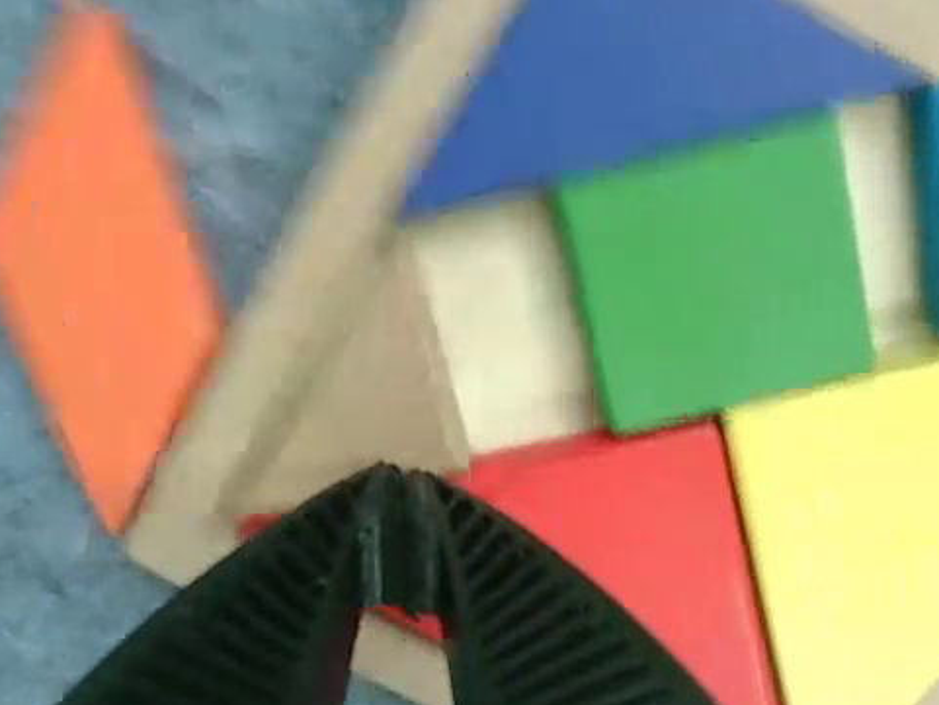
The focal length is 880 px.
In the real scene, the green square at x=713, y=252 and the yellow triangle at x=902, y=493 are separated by 43 millimetres, point to point.
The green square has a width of 35 millimetres.
